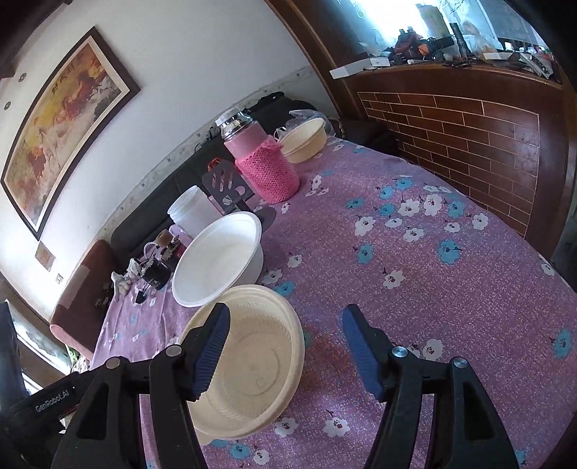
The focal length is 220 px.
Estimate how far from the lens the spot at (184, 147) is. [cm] 141 cm
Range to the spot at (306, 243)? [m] 0.29 m
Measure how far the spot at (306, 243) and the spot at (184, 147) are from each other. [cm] 157 cm
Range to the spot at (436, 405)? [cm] 5 cm
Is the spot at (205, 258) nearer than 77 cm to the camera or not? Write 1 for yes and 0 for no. 1
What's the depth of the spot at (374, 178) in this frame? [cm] 28 cm
